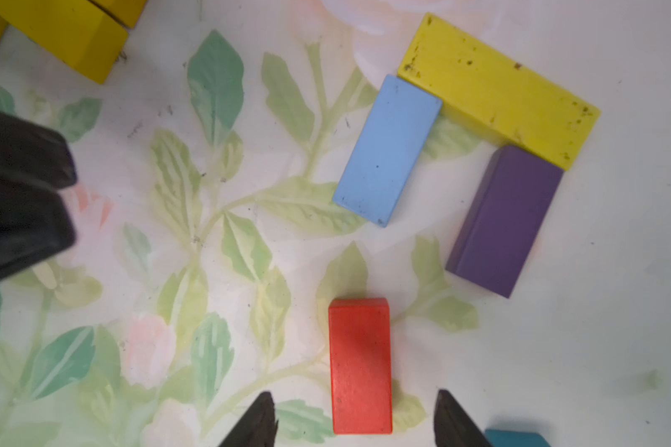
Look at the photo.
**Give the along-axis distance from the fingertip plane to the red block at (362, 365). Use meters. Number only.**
0.031

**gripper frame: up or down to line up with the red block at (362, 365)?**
down

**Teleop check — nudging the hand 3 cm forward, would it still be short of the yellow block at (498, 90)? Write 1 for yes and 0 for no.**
1

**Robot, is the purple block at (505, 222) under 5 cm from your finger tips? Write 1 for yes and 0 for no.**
0

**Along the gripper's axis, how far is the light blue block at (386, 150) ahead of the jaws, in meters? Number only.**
0.071

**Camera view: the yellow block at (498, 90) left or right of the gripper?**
right

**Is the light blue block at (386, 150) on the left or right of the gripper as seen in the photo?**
right

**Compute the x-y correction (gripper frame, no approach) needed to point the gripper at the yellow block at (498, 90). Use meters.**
0.064 right and 0.087 up

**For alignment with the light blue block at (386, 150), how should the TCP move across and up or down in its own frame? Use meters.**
0.014 right and 0.063 up

